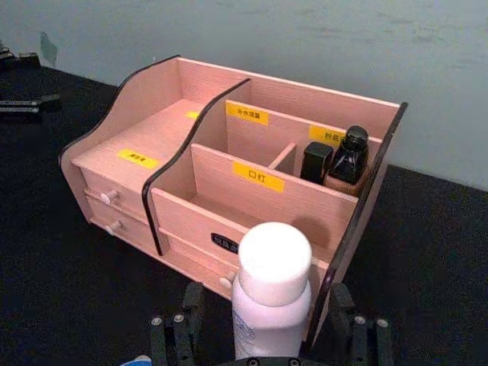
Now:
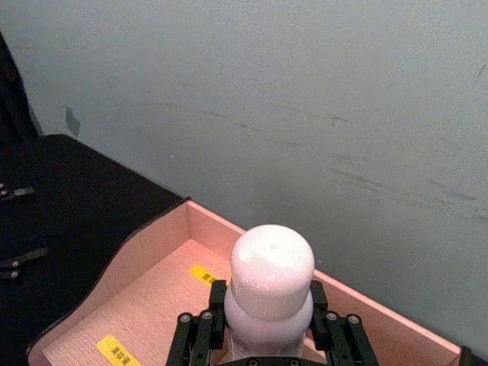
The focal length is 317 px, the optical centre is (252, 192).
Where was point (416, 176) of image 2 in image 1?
[366, 12]
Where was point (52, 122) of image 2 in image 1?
hidden
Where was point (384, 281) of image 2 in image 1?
hidden
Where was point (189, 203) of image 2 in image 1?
[179, 59]
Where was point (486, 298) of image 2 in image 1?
[427, 116]
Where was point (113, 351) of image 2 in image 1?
[131, 156]
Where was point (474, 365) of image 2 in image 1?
[422, 178]
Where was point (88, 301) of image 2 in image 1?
[104, 126]
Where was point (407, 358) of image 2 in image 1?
hidden
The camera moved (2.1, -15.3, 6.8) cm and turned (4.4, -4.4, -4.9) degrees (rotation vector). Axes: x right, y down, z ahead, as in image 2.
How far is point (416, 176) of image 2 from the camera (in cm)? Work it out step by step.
Match in image 1: (366, 12)
Lens distortion: small
Without the rotation = (366, 12) rotated by (-4.4, 4.4, 4.9) degrees = (403, 49)
Disparity in y = 49 - 176 = -127 px
Pixels from centre = 49 - 192 = -143 px
Depth = (focal length · move down - pixels from centre · move ahead) / disparity = (317 · (-15.3) - (-143) · 6.8) / (-127) = (-4850.1 - (-972.4)) / (-127) = -3877.7 / (-127) = 30.5 cm
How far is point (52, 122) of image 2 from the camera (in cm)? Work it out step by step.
Match in image 1: hidden, so can't triangulate
Estimated depth ≈ 79.1 cm
